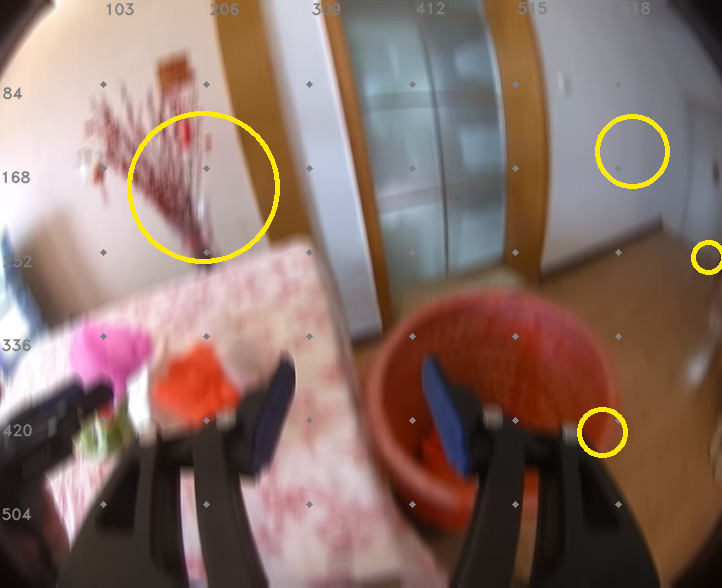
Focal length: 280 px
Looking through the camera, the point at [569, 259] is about 1.53 m away.
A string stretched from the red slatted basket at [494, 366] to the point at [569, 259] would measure 1.70 m.
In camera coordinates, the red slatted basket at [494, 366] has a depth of 0.40 m.
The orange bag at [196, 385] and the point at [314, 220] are 0.87 m apart.
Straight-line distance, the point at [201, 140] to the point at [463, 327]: 0.95 m.
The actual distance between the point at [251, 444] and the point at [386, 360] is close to 0.24 m.
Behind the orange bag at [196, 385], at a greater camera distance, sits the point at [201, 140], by 0.51 m.
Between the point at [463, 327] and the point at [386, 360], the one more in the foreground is the point at [386, 360].
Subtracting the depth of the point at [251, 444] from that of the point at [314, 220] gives 0.95 m.
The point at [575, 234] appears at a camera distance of 1.43 m.
